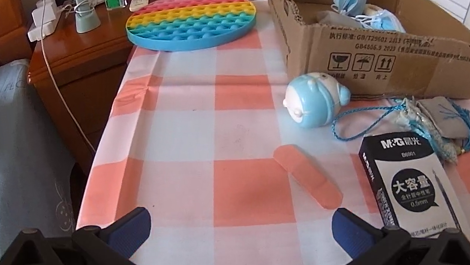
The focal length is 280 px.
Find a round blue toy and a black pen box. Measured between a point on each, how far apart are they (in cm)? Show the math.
Round blue toy: at (314, 99), depth ≈ 21.0 cm
Black pen box: at (414, 194), depth ≈ 16.7 cm
Gap in the image plane ≈ 9.5 cm
Depth gap = 21.0 - 16.7 = 4.3 cm
Total distance = √(gap in the image plane² + depth gap²) = √(9.5² + 4.3²) = 10.4 cm
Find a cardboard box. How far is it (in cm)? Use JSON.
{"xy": [439, 56], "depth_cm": 22.1}
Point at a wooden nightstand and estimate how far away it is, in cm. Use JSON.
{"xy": [87, 63], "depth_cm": 47.0}
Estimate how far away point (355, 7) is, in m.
0.354
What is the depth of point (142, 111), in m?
0.248
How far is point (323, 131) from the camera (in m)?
0.237
